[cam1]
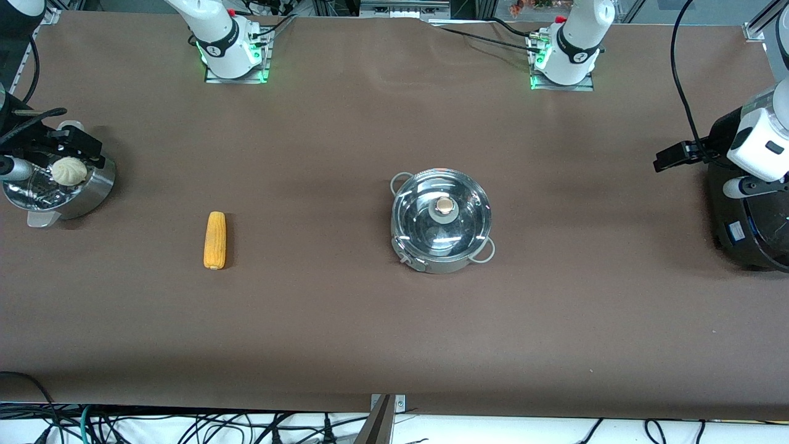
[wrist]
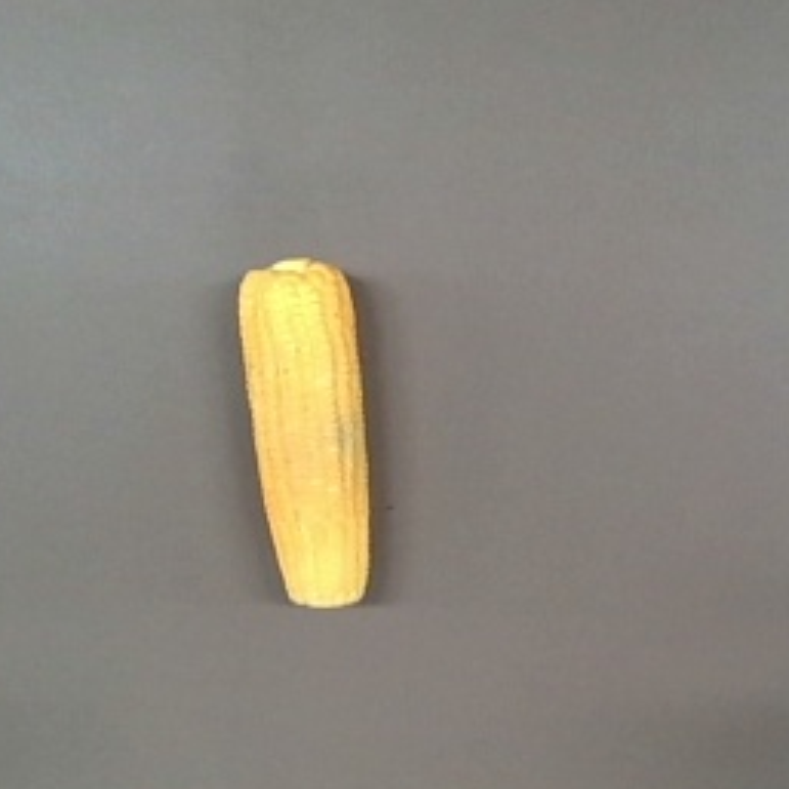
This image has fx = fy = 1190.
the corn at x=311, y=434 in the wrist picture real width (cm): 5.0
